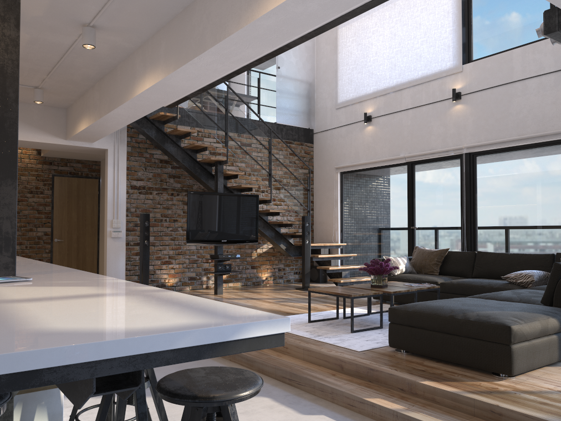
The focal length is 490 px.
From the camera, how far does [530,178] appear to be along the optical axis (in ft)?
20.5

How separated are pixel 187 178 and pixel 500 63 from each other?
4879 mm

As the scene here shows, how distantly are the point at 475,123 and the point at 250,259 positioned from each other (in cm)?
425

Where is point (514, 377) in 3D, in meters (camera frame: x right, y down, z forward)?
(1.48, 1.05, 3.08)

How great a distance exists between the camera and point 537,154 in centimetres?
618

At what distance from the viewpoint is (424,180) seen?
7567 millimetres

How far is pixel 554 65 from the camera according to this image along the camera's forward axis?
5.98 meters

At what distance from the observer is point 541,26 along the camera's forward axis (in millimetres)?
3956

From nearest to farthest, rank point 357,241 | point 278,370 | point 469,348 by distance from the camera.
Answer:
1. point 469,348
2. point 278,370
3. point 357,241

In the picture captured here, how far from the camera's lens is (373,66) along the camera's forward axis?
8.37m

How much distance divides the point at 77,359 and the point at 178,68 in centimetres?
335

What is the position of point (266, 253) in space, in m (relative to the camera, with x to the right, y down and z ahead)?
(-0.25, 0.77, 8.85)

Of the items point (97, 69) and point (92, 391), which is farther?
point (97, 69)

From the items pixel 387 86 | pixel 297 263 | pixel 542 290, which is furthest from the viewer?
pixel 297 263

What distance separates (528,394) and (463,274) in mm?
3636

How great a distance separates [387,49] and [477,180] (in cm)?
275

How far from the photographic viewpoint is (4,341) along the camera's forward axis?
0.93 m

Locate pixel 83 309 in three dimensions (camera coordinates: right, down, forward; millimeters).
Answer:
(-534, 268, 1332)

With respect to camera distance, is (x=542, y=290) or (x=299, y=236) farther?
(x=299, y=236)

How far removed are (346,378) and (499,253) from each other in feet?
11.4

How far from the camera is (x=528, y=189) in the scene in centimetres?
627

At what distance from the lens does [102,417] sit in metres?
2.01

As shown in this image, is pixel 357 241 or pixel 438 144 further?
pixel 357 241
